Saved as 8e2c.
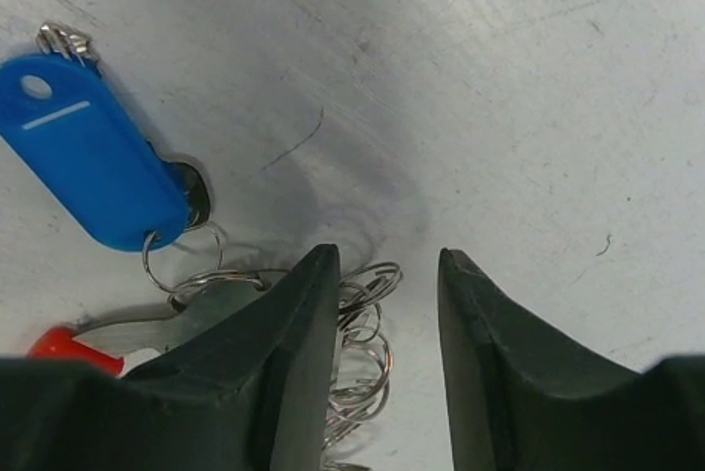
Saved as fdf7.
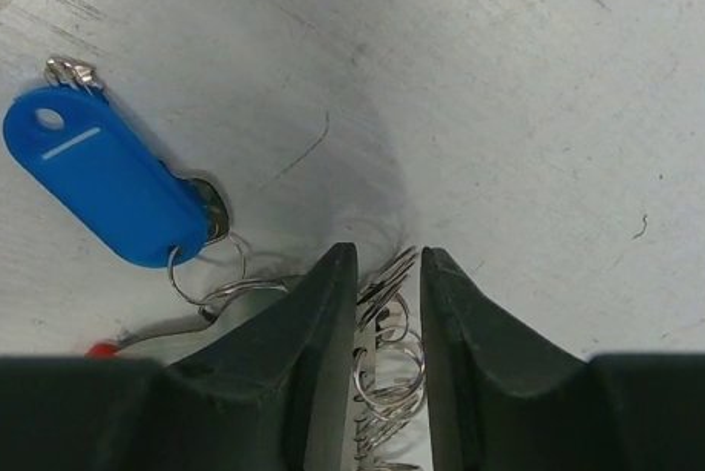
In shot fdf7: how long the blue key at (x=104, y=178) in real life 4.9 cm.
